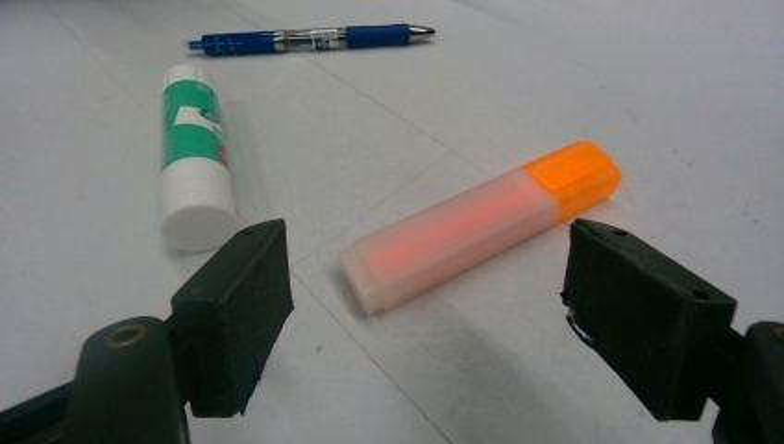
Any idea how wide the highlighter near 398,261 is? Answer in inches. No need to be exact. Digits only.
1
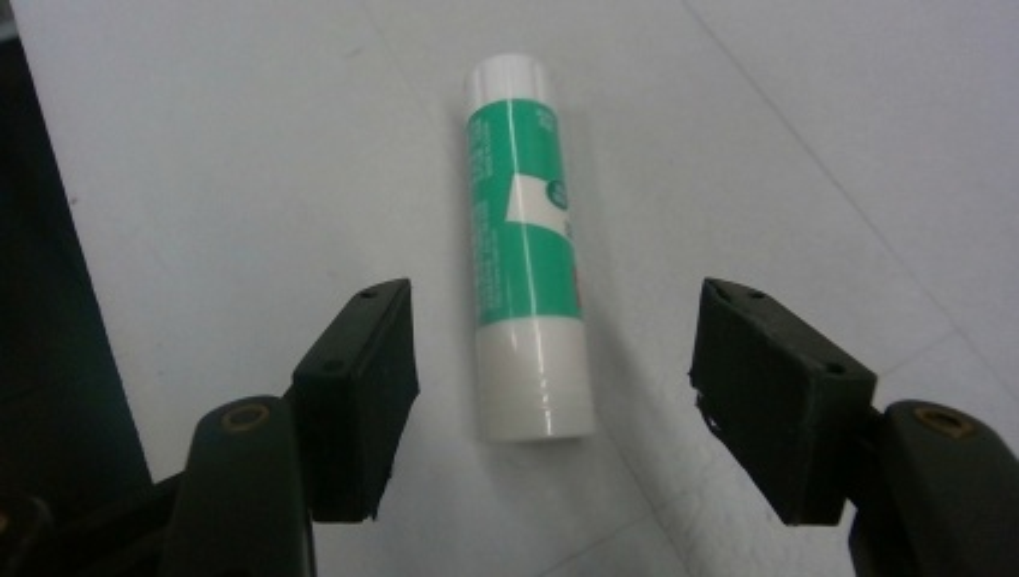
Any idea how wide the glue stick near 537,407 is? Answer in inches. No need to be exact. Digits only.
1
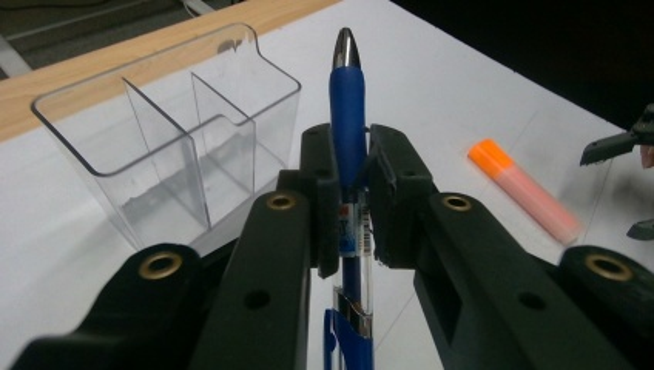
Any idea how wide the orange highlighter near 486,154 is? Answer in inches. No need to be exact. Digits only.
1
